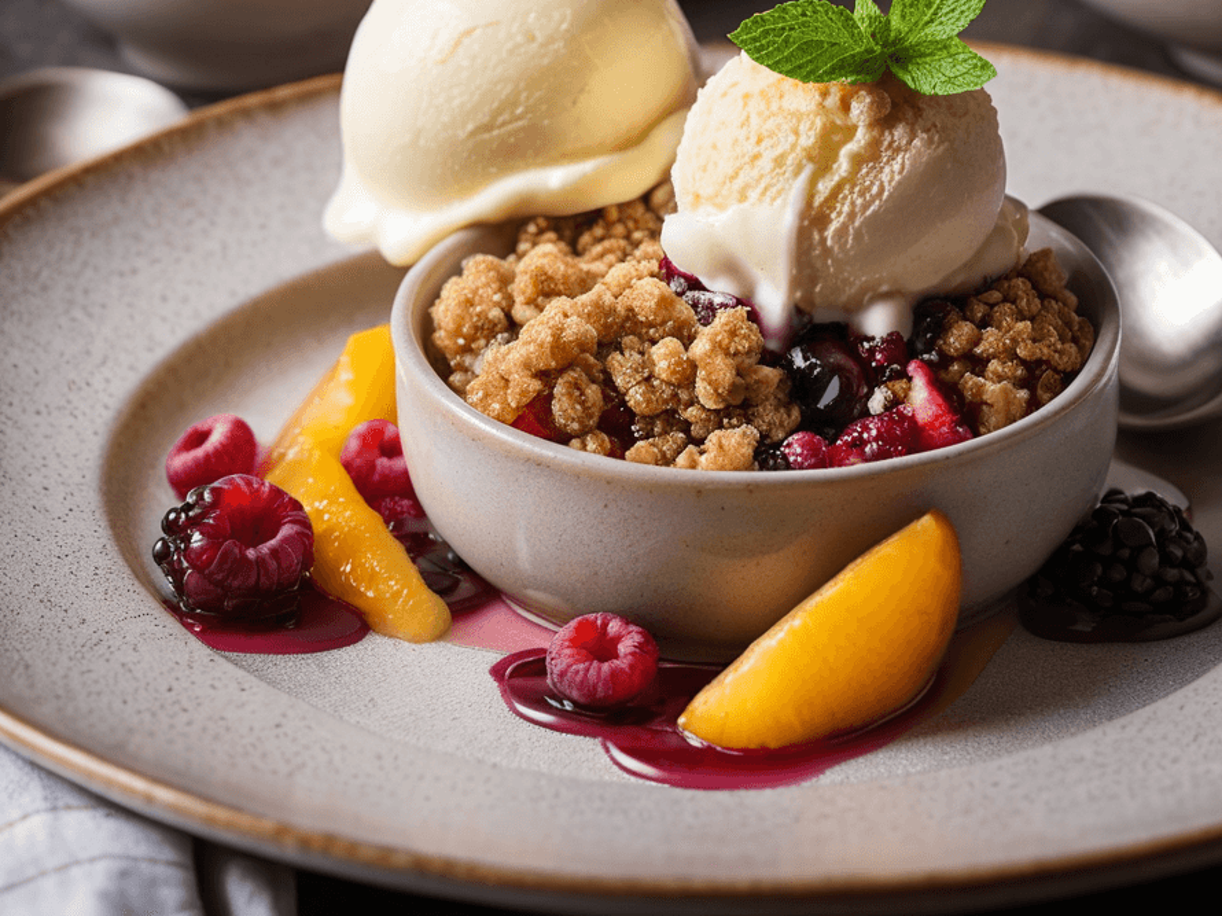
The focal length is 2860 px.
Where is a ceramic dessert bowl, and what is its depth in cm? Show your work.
Position in the image: (740, 518)
Edge pixels: (419, 496), (1100, 485)
Apparent span = √((1100 − 419)² + (496 − 485)²) = 681 px
Actual span ≈ 10.6 cm
Distance from the camera = focal length × actual span / apparent span = 2860 × 10.6 / 681 = 44.5 cm
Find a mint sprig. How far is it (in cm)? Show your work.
Position in the image: (891, 32)
Edge pixels: (751, 56), (985, 0)
Apparent span = √((985 − 751)² + (56 − 0)²) = 241 px
Actual span ≈ 3.9 cm
Distance from the camera = focal length × actual span / apparent span = 2860 × 3.9 / 241 = 46.3 cm
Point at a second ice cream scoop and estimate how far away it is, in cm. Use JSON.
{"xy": [507, 88], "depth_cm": 50.0}
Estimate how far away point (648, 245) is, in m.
0.491
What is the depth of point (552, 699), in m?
0.449
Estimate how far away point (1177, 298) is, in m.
0.528
